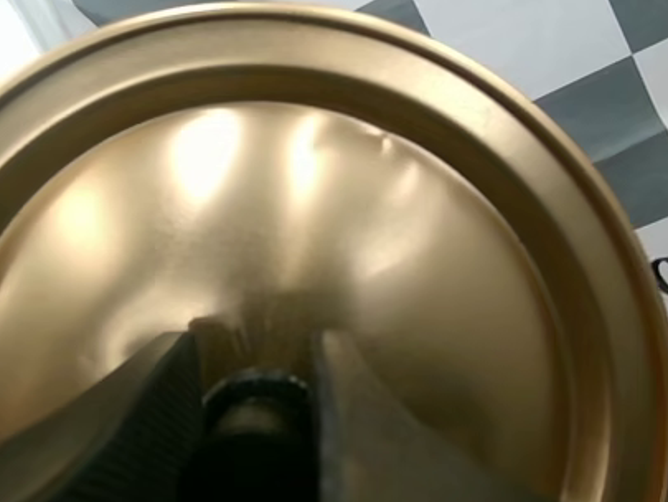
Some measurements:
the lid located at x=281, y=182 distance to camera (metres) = 0.146
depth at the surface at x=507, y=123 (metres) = 0.145
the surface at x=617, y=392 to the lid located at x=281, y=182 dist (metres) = 0.089
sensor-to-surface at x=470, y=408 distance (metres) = 0.149
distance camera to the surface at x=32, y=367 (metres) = 0.145
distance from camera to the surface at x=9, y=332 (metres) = 0.145
